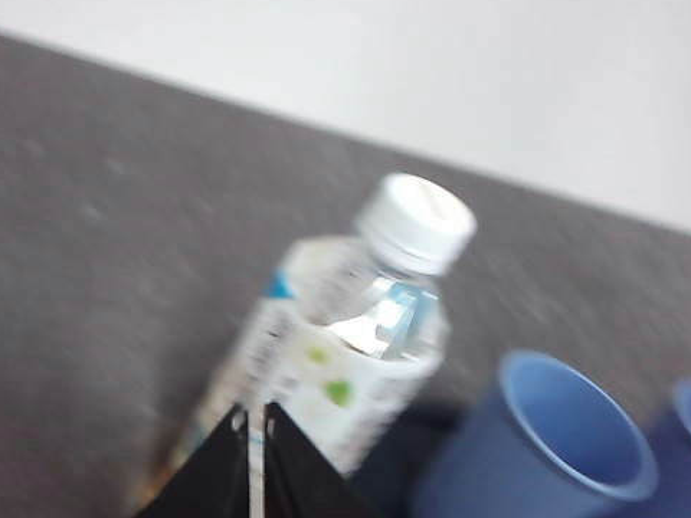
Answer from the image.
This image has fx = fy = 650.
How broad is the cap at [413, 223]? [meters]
0.032
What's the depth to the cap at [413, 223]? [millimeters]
194
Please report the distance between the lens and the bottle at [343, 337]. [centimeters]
20.2
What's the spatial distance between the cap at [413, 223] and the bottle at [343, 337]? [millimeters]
41
